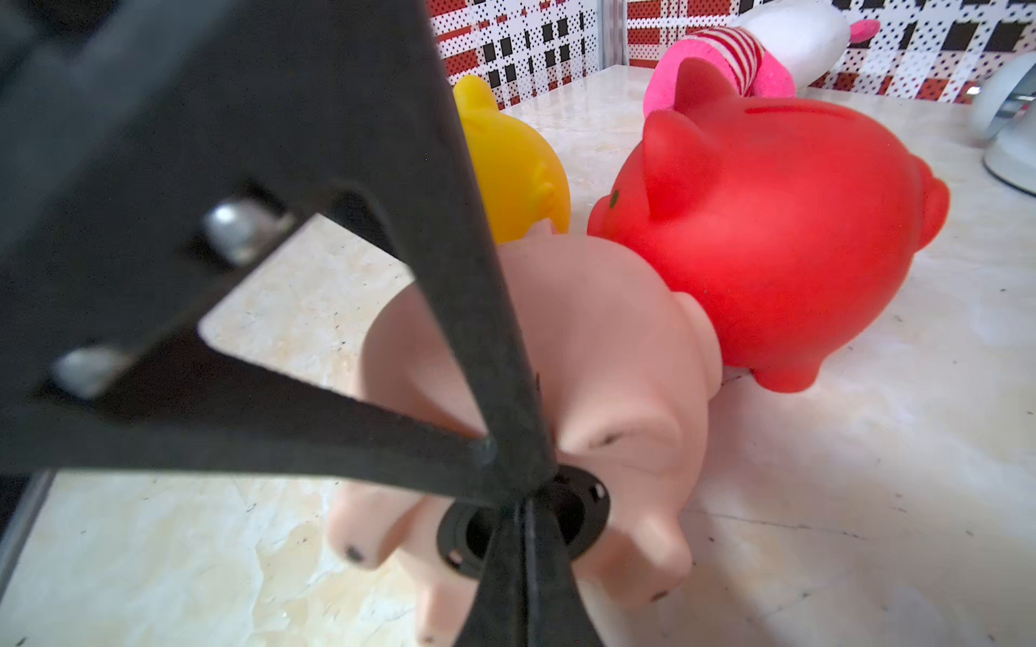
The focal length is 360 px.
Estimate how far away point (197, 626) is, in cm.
14.0
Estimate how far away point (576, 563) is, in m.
0.10
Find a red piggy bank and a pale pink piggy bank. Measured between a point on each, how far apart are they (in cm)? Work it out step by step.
Red piggy bank: pixel (775, 203), depth ≈ 11.4 cm
Pale pink piggy bank: pixel (620, 338), depth ≈ 8.4 cm
Difference across the image ≈ 6.8 cm
Depth difference = 11.4 - 8.4 = 3.0 cm
Distance = √(difference across the image² + depth difference²) = √(6.8² + 3.0²) = 7.4 cm
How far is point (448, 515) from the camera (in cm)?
8.2
